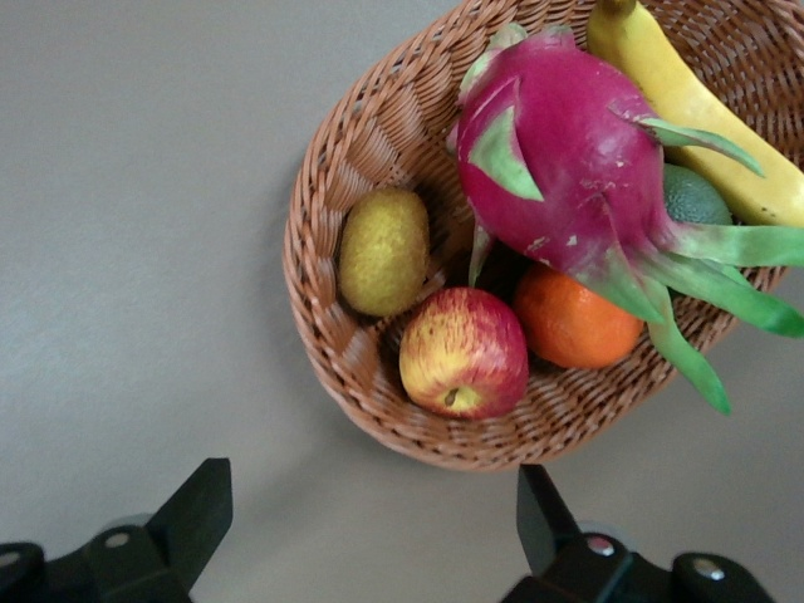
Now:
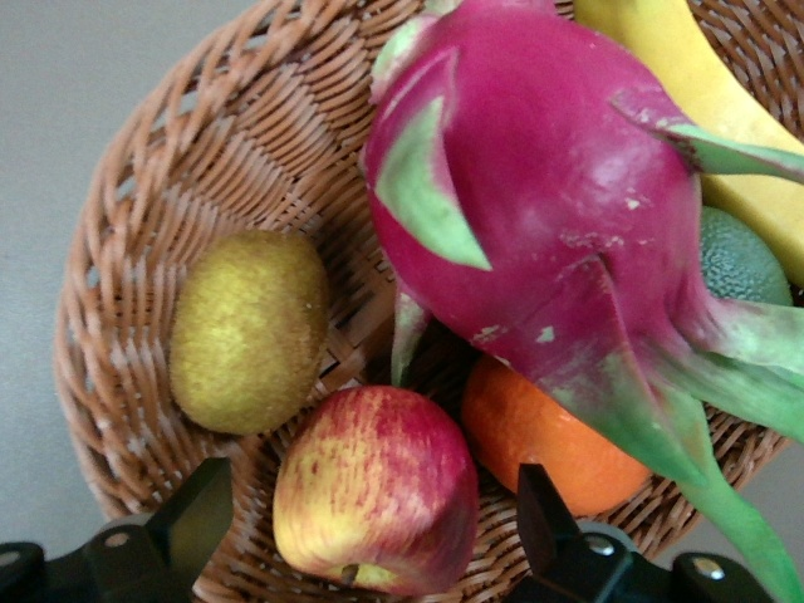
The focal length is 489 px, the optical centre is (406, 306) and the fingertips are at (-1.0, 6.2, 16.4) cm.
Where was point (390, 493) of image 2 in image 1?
[480, 340]
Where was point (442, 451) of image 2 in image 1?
[507, 321]
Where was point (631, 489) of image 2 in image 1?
[624, 348]
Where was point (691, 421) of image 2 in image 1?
[661, 298]
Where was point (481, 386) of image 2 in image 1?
[526, 289]
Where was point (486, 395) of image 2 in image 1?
[530, 293]
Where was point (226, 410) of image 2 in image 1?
[379, 295]
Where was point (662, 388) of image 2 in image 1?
[642, 277]
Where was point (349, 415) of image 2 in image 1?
[449, 301]
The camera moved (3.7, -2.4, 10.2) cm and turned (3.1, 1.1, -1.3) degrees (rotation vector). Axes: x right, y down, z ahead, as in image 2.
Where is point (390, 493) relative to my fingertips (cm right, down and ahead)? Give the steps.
Match in image 1: (480, 340)
Lens distortion: small
With the camera's turn undone = (480, 340) rotated by (-3.1, -1.1, 1.3) degrees = (470, 368)
Parallax in y = 368 - 493 = -125 px
Pixels from centre = 368 - 306 = 62 px
Depth = (focal length * move down - pixels from centre * move ahead) / parallax = (489 * (-2.4) - 62 * 10.2) / (-125) = (-1173.6 - 632.4) / (-125) = -1806 / (-125) = 14.4 cm
Right of the camera = (x - centre x) * depth / focal length = (390 - 406) * 14.4 / 489 = -0.5 cm
Down from the camera = (y - centre y) * depth / focal length = (493 - 306) * 14.4 / 489 = 5.5 cm
From the fingertips = (right, down, depth) - fingertips = (-0.5, 5.5, 14.4) - (-1.0, 6.2, 16.4) = (0.5, -0.7, -2.0) cm
Between the fingers? yes
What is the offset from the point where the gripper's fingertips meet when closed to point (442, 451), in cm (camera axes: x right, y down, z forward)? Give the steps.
Match in image 1: (507, 321)
Lens distortion: small
With the camera's turn undone = (507, 321) rotated by (-3.1, -1.1, 1.3) degrees = (497, 350)
Parallax in y = 350 - 451 = -101 px
Pixels from centre = 350 - 306 = 44 px
Depth = (focal length * move down - pixels from centre * move ahead) / parallax = (489 * (-2.4) - 44 * 10.2) / (-101) = (-1173.6 - 448.8) / (-101) = -1622.4 / (-101) = 16.1 cm
Right of the camera = (x - centre x) * depth / focal length = (442 - 406) * 16.1 / 489 = 1.2 cm
Down from the camera = (y - centre y) * depth / focal length = (451 - 306) * 16.1 / 489 = 4.8 cm
From the fingertips = (right, down, depth) - fingertips = (1.2, 4.8, 16.1) - (-1.0, 6.2, 16.4) = (2.2, -1.4, -0.3) cm
Between the fingers? maybe
